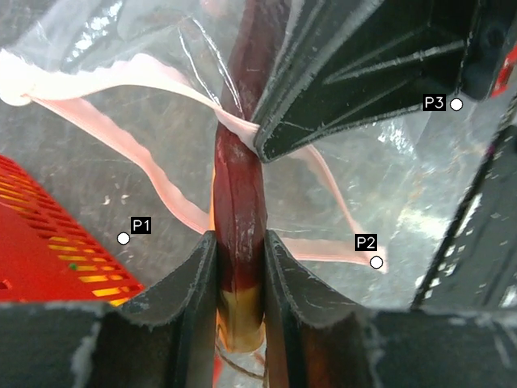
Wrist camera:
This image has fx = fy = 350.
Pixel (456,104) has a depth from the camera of 0.360 meters.
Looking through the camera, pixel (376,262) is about 0.352 meters away.
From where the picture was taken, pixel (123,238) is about 0.408 meters away.
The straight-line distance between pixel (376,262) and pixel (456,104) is 0.180 meters.
